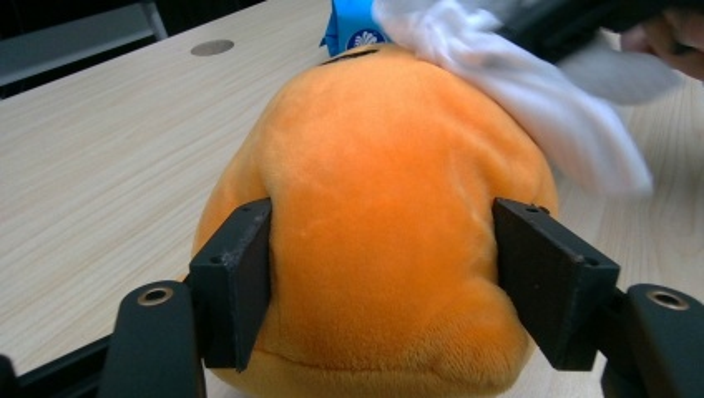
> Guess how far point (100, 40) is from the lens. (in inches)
63.8
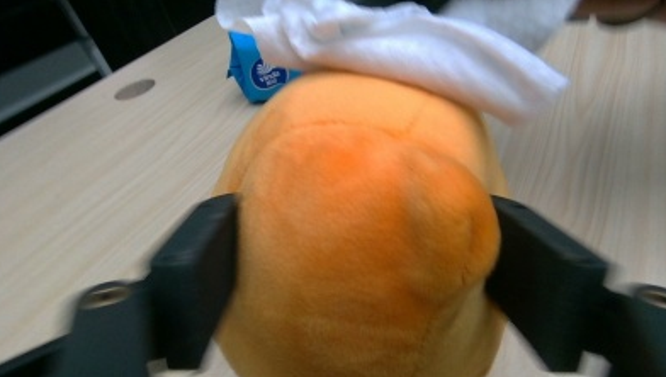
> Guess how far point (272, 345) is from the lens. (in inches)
3.0
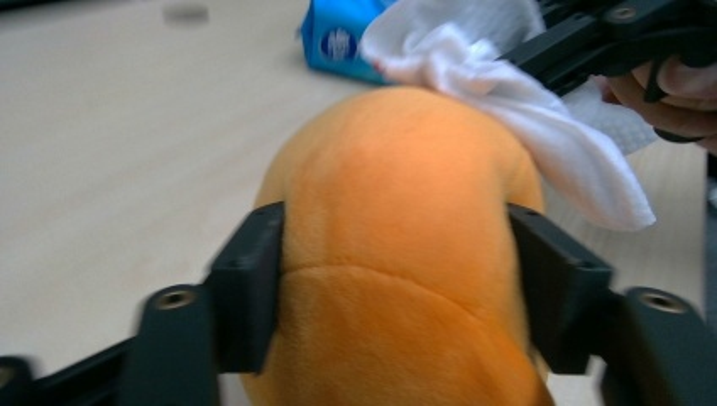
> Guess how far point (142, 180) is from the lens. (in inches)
9.0
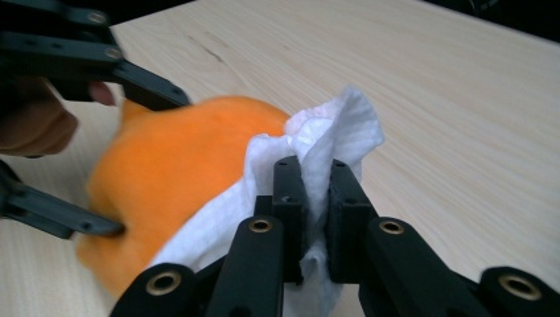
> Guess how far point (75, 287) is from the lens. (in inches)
7.0
